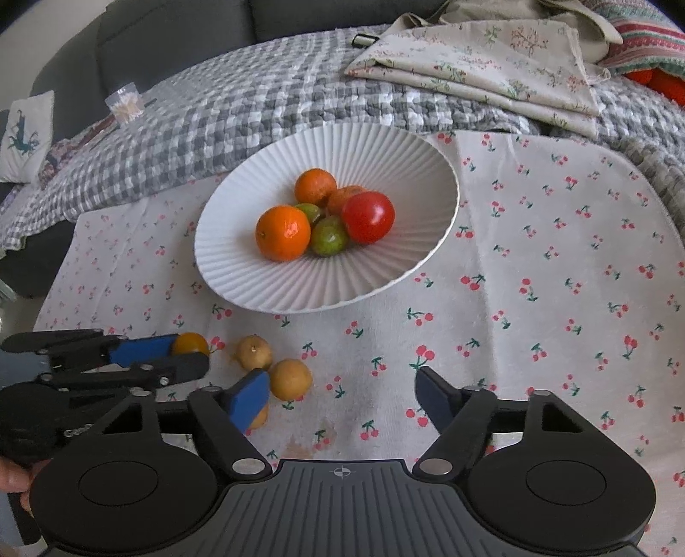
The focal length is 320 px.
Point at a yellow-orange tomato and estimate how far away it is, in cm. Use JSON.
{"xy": [284, 231], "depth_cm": 21.6}
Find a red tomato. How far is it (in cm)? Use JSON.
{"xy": [367, 215], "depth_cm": 21.3}
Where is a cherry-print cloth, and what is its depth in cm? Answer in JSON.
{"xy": [555, 283], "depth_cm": 19.5}
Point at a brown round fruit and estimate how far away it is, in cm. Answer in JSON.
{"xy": [291, 378], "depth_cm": 18.7}
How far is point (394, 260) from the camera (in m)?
0.201
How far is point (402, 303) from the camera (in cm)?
21.8
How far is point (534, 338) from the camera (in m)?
0.182
